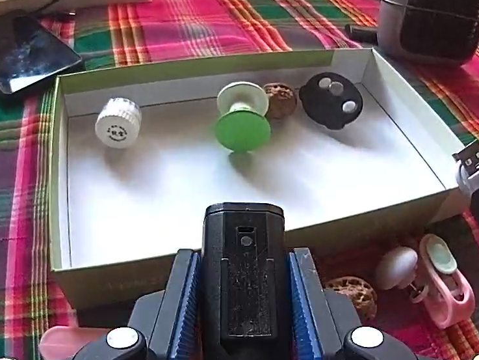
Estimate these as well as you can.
**Question:** If objects were handed over in order from the top of the image to the bottom, which of the spool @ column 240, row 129 or the dark phone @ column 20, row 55 would be handed over first?
**Answer:** The dark phone

**Question:** If you stood behind the lens, would the spool be on your right compared to the dark phone?
**Answer:** Yes

**Question:** Is it false or true that the spool lies on the side of the dark phone opposite the left?
**Answer:** True

**Question:** If the picture loses rows of pixels from its bottom, does the spool outlast the dark phone?
**Answer:** No

